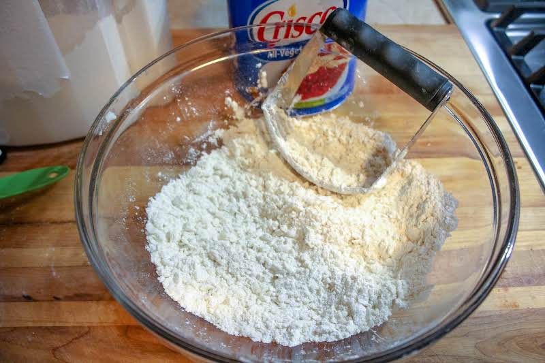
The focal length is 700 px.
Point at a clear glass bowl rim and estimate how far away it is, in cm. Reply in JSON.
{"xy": [377, 357], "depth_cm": 35.3}
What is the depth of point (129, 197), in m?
0.452
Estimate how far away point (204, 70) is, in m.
0.501
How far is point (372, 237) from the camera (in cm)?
42.6
